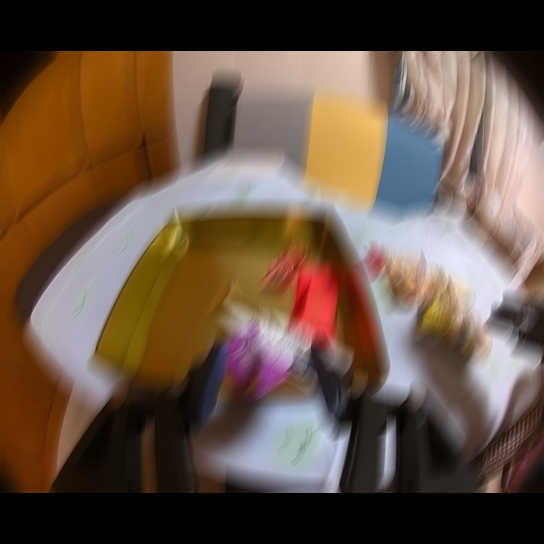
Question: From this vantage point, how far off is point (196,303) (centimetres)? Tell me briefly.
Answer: About 26.1 cm.

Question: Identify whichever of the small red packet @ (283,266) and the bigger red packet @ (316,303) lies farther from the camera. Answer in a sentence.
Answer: The small red packet sits farther back.

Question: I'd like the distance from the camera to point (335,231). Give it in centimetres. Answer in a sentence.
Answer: That's 29.2 cm.

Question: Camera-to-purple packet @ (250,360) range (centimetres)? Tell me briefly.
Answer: Close to 18.0 cm.

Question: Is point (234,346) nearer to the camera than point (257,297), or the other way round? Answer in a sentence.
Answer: That would be point (234,346).

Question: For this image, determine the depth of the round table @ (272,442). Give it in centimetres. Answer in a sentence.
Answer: I'd say 15.3 cm.

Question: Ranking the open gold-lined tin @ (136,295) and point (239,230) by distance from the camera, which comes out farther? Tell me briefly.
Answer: Probably point (239,230).

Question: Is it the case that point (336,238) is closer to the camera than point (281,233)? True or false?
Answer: True.

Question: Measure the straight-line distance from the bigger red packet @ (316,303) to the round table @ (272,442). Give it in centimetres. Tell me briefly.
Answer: Close to 15.9 cm.

